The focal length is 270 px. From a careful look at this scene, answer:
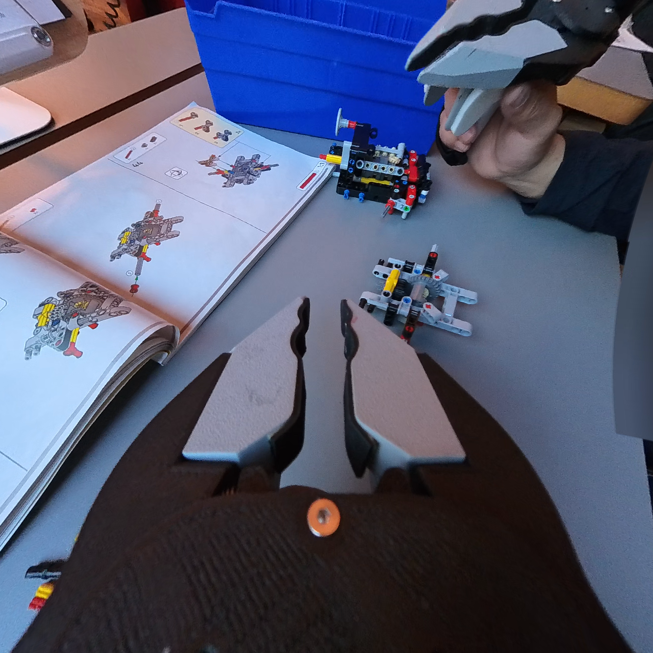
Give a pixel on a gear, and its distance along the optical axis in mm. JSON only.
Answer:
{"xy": [420, 294], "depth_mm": 212}

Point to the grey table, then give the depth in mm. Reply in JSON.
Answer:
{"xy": [494, 371], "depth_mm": 216}

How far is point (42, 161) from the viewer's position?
0.26 metres

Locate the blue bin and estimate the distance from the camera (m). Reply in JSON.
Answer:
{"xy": [310, 63], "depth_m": 0.276}

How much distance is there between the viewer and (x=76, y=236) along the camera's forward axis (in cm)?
21.9

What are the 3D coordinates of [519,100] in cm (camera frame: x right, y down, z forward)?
(14.2, -16.7, 20.2)

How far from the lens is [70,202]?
235mm

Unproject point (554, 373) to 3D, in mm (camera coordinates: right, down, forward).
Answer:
(184, 38, 222)

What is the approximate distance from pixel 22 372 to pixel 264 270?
158 millimetres

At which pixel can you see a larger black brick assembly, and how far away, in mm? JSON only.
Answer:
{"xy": [381, 173], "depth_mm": 287}

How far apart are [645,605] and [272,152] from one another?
17.97 inches

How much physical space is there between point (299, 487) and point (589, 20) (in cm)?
34.9

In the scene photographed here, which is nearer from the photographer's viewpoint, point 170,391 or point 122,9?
point 170,391

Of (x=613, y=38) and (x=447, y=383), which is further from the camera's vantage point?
(x=613, y=38)

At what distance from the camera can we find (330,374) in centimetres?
19.8

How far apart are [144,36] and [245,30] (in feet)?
1.00

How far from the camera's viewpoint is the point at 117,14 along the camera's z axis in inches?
62.57

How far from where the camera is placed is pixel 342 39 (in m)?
0.26

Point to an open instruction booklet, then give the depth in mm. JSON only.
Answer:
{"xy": [177, 230], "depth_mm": 236}

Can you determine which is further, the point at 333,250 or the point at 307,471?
the point at 333,250

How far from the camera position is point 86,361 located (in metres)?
0.15

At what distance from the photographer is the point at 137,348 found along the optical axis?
6.26 inches
